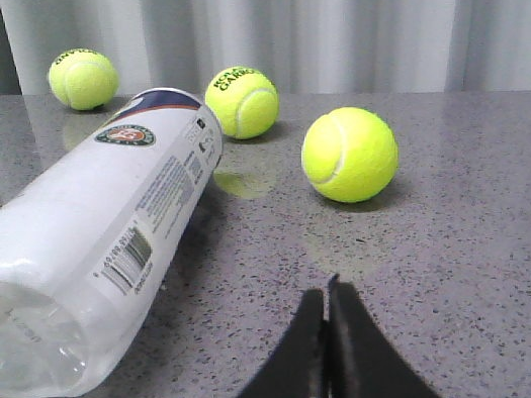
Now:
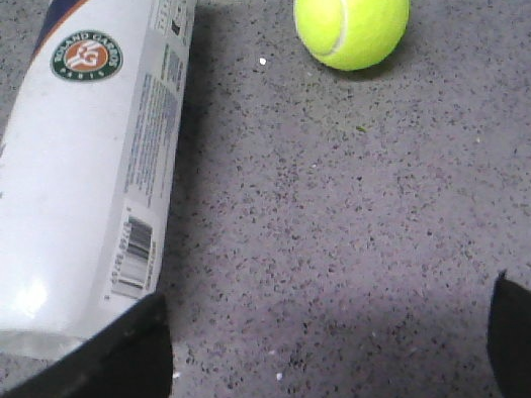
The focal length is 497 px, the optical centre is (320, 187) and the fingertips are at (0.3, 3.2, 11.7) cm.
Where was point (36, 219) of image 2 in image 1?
[51, 203]
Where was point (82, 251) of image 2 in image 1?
[84, 228]
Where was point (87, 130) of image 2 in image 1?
[114, 166]
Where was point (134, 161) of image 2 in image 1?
[148, 196]
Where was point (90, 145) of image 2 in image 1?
[114, 174]
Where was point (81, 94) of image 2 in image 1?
[115, 149]
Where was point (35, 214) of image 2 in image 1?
[52, 200]
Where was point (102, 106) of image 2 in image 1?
[131, 158]
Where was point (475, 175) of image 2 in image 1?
[476, 270]
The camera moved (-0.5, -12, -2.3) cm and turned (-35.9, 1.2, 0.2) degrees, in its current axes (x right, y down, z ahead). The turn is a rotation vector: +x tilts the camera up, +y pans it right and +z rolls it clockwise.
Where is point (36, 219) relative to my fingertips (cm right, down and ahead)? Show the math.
Same point in image 1: (51, 203)
Lens distortion: small
Corrected for the turn = (51, 203) rotated by (35.9, -1.2, -0.2) degrees = (-21, -150)
Disparity in y = -150 - 219 = -369 px
Pixels from centre = -150 - 187 = -337 px
Depth = (focal length * move down - pixels from centre * move ahead) / disparity = (497 * (-12) - (-337) * (-2.3)) / (-369) = (-5964 - 775.1) / (-369) = -6739.1 / (-369) = 18.3 cm
Right of the camera: about -10.3 cm
Down from the camera: about 1.2 cm
Offset = (right, down, depth) - fingertips = (-10.3, 1.2, 18.3) - (0.3, 3.2, 11.7) = (-10.6, -2.0, 6.6) cm
Between the fingers? no
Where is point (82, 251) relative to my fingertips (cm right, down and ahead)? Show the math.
Same point in image 1: (84, 228)
Lens distortion: small
Corrected for the turn = (84, 228) rotated by (35.9, -1.2, -0.2) degrees = (30, -114)
Disparity in y = -114 - 251 = -365 px
Pixels from centre = -114 - 187 = -301 px
Depth = (focal length * move down - pixels from centre * move ahead) / disparity = (497 * (-12) - (-301) * (-2.3)) / (-365) = (-5964 - 692.3) / (-365) = -6656.3 / (-365) = 18.2 cm
Right of the camera = (x - centre x) * depth / focal length = (82 - 320) * 18.2 / 497 = -8.7 cm
Down from the camera = (y - centre y) * depth / focal length = (251 - 187) * 18.2 / 497 = 2.3 cm
Offset = (right, down, depth) - fingertips = (-8.7, 2.3, 18.2) - (0.3, 3.2, 11.7) = (-9.0, -0.9, 6.5) cm
Between the fingers? no
